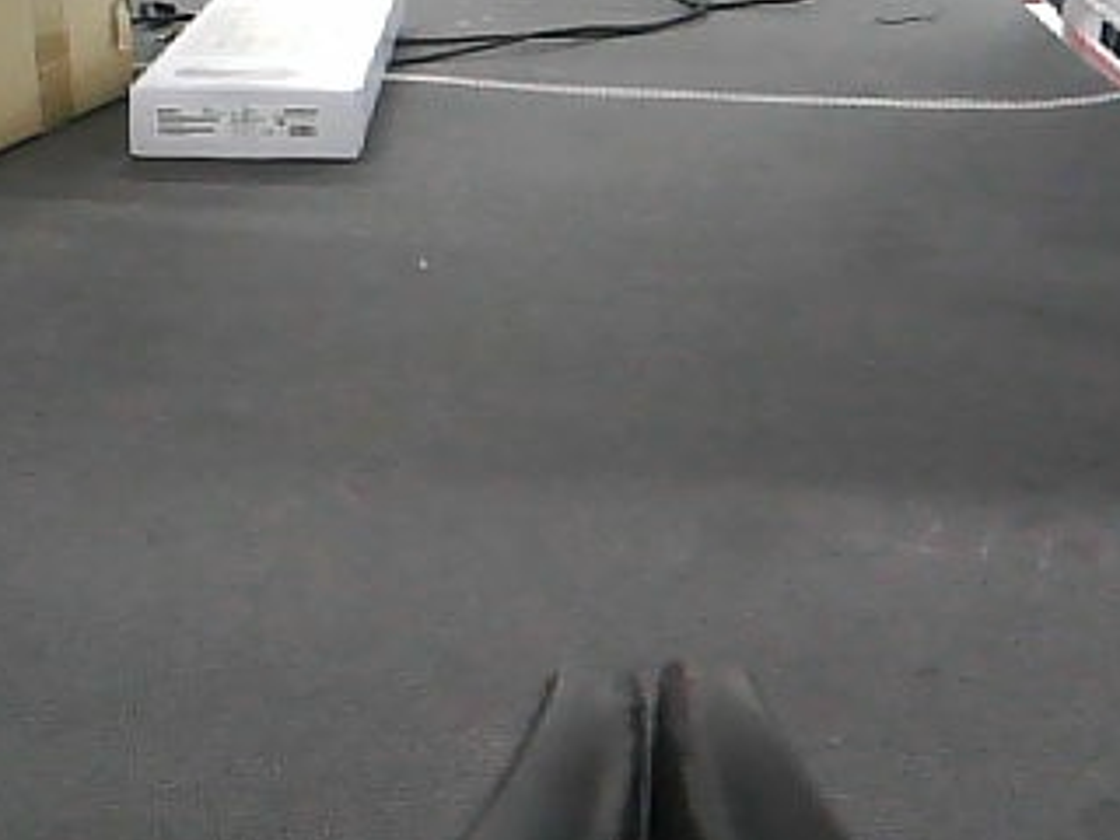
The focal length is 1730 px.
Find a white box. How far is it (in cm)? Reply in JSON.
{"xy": [274, 75], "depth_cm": 108.1}
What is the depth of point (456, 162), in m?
1.07
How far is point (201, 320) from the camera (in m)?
0.78
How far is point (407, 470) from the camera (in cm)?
63.1
